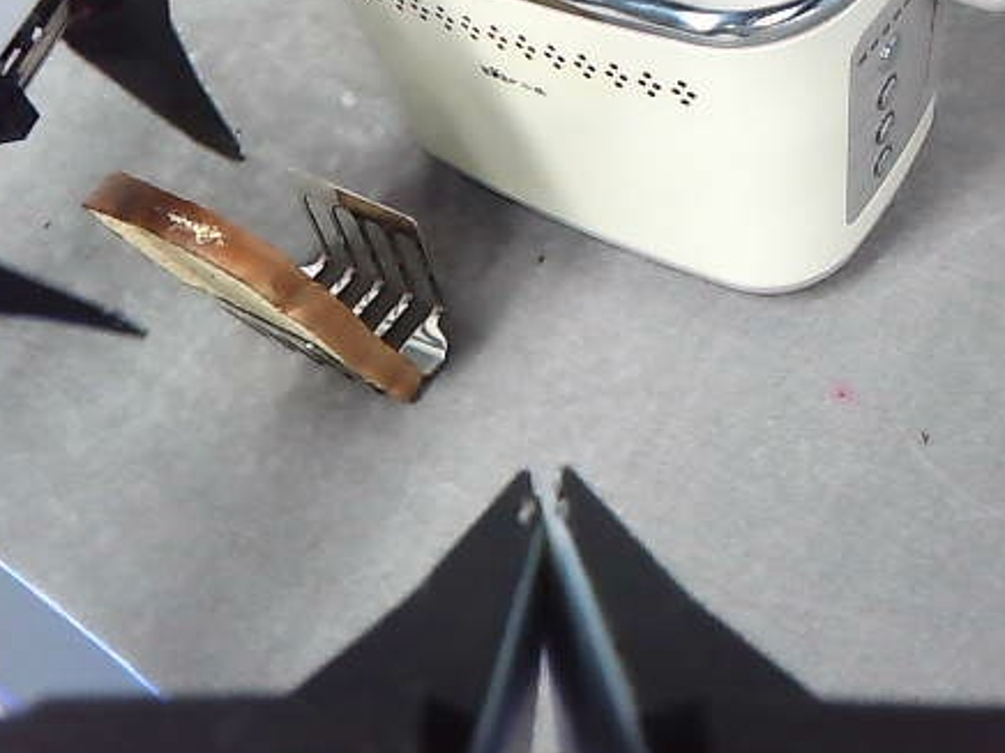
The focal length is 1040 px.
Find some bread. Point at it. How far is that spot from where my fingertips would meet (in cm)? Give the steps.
Where the fingertips would meet: pixel (554, 545), depth ≈ 12.3 cm
Bread: pixel (187, 240), depth ≈ 37.8 cm
Ahead = object depth - fingertip depth = 37.8 - 12.3 = 25.5 cm
Right of the fingertips ≈ -13.1 cm
Down from the fingertips ≈ -5.0 cm
Distance = √(ahead² + right² + down²) = √(25.5² + (-13.1)² + (-5.0)²) = 29.1 cm
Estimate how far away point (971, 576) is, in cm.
39.3
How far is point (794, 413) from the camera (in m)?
0.44
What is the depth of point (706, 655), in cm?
8.6
